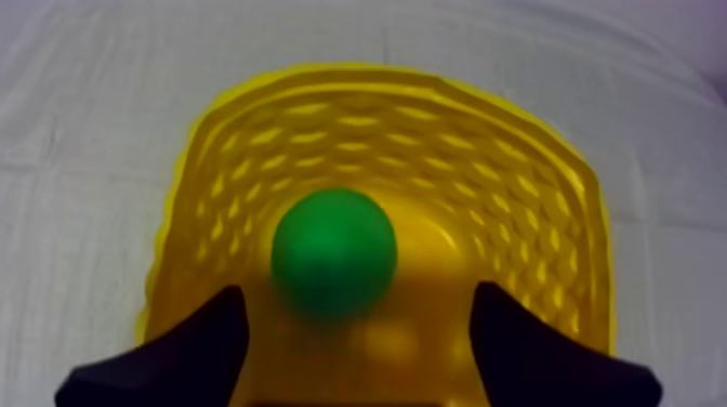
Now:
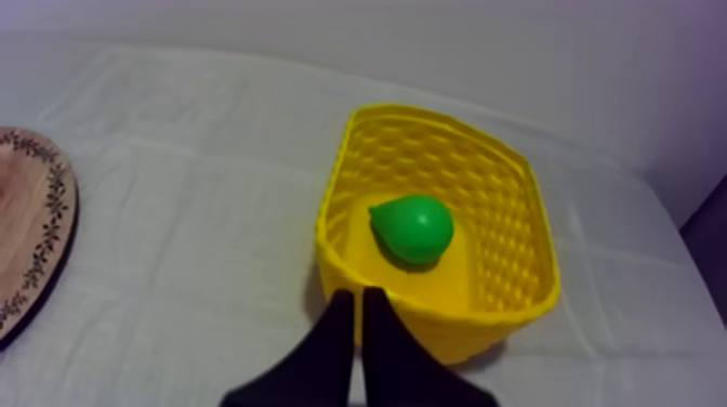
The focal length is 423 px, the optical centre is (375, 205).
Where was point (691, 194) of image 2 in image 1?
out of view
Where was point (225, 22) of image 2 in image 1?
out of view
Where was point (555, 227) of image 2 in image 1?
[606, 203]
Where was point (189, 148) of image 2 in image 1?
[27, 157]
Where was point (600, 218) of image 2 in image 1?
[666, 171]
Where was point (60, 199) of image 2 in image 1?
out of view
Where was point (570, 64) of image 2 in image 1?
out of view
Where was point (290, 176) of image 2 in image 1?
[164, 181]
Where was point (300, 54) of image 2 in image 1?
out of view
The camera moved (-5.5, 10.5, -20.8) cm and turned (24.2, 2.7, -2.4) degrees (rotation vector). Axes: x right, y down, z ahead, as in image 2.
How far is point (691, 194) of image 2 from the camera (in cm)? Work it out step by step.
Same point in image 1: out of view, so can't triangulate
Depth ≈ 76.8 cm
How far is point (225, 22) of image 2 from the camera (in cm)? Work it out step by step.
Same point in image 1: out of view, so can't triangulate
Depth ≈ 54.5 cm
